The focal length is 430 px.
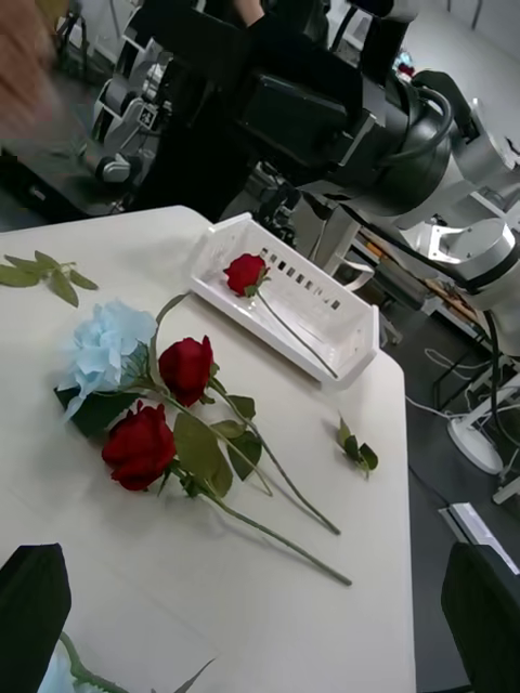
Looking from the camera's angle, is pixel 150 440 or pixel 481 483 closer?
pixel 150 440

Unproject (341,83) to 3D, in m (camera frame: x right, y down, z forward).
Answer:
(0.044, -0.137, 0.220)

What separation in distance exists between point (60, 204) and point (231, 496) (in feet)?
6.75

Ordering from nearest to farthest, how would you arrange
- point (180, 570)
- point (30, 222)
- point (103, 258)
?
point (180, 570) < point (103, 258) < point (30, 222)

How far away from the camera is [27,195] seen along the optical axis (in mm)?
2136

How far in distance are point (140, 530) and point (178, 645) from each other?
3.90 inches

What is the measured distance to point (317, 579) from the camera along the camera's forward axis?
17.99 inches

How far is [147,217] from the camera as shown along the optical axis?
93.4 cm

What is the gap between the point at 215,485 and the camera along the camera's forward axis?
43.1 cm

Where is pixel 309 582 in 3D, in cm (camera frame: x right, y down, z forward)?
(5.5, 25.1, 44.8)

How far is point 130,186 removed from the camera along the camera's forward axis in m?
2.58

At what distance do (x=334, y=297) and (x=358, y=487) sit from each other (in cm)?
46.8

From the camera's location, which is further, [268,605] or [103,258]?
[103,258]

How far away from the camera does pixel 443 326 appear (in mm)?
5384

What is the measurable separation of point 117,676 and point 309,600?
0.669ft

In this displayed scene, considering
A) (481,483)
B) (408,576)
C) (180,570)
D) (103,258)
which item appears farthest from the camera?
(481,483)

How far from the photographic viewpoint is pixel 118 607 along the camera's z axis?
0.33 m

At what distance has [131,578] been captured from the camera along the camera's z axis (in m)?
0.35

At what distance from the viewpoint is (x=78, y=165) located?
2382mm

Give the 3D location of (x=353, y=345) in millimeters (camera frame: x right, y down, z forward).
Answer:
(195, -2, 863)

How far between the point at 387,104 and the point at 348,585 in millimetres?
470

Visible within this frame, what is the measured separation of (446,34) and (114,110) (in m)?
4.28

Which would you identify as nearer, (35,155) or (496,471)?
(35,155)
